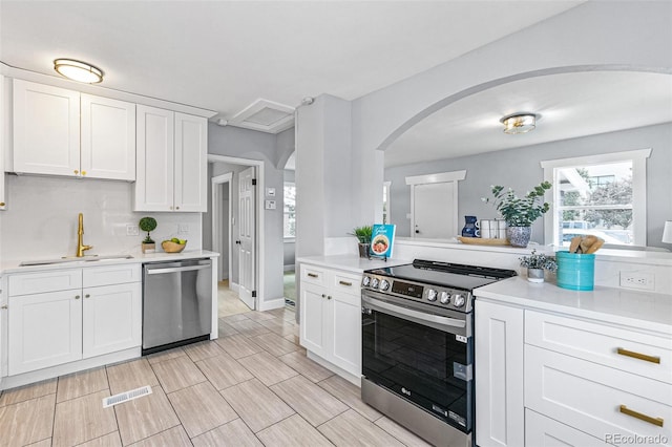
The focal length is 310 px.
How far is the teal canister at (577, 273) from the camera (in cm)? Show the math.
Opposite edges: (575, 253), (575, 290)
Actual size ~ 19.8 cm
Size in pixels = 290 - 253 = 37 px
Distance = focal length * actual size / size in pixels = 310 * 19.8 / 37 = 165.9 cm
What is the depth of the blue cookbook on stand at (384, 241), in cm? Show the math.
Opposite edges: (382, 223), (382, 258)
Actual size ~ 30.6 cm
Size in pixels = 258 - 223 = 35 px
Distance = focal length * actual size / size in pixels = 310 * 30.6 / 35 = 271.0 cm
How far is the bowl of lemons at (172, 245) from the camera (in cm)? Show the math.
Opposite edges: (161, 244), (186, 244)
Actual size ~ 27.1 cm
Size in pixels = 186 - 161 = 25 px
Distance = focal length * actual size / size in pixels = 310 * 27.1 / 25 = 336.0 cm
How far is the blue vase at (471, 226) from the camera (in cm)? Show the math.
Opposite edges: (470, 215), (470, 237)
Actual size ~ 17.8 cm
Size in pixels = 237 - 215 = 22 px
Distance = focal length * actual size / size in pixels = 310 * 17.8 / 22 = 250.8 cm
